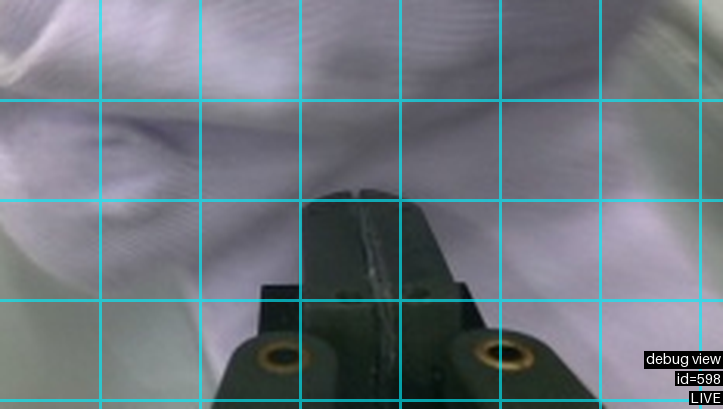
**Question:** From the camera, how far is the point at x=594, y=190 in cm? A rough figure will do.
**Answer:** 11

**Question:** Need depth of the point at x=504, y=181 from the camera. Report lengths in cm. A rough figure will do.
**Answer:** 11

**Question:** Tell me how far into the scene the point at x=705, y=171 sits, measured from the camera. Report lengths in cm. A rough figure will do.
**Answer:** 14

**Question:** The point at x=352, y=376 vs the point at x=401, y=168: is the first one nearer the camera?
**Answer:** Yes.

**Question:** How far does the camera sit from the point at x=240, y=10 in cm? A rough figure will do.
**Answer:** 7

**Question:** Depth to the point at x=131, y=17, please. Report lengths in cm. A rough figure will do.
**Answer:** 7

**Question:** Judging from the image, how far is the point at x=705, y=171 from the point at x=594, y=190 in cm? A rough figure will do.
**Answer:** 5

